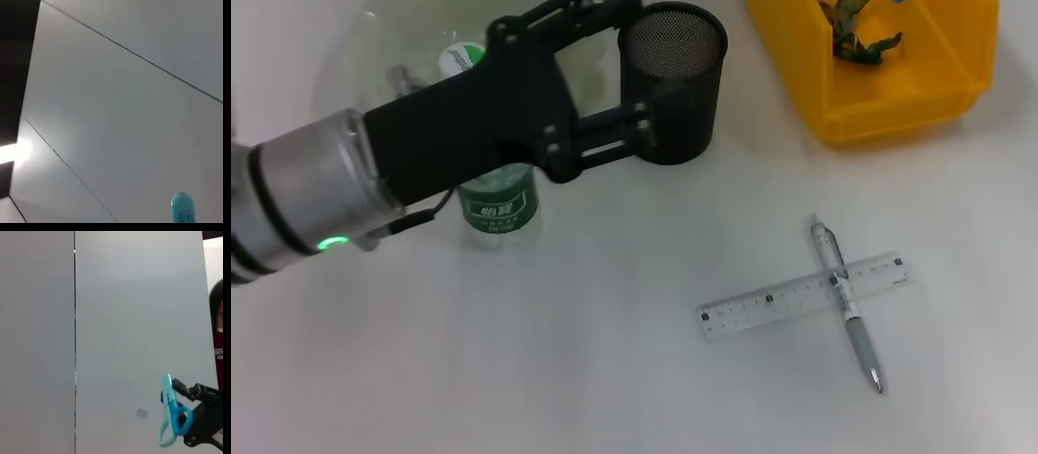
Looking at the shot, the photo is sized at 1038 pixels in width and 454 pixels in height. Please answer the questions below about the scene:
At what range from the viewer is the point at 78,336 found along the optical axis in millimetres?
889

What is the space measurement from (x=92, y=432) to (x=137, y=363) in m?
0.235

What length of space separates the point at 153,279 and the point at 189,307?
0.144 m

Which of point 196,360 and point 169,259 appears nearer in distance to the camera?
point 196,360

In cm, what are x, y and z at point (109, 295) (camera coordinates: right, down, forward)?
(-0.5, -15.0, 90.5)

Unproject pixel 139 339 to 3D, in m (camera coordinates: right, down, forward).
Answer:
(0.085, -0.008, 0.837)

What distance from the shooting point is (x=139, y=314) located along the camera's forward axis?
0.859 m

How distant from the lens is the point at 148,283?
884 mm

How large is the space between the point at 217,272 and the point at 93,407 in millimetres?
2362

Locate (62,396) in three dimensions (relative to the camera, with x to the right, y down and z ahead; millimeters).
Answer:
(-145, 159, 836)

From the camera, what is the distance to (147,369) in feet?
2.651

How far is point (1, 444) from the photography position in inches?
30.34

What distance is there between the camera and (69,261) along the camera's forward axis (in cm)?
94.3

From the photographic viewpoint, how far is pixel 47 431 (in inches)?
32.39

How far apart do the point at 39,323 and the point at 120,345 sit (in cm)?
25.1

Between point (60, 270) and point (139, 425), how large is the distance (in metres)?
0.527

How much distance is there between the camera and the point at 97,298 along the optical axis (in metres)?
0.912

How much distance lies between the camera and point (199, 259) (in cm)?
86.6

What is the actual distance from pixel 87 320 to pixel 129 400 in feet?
0.934
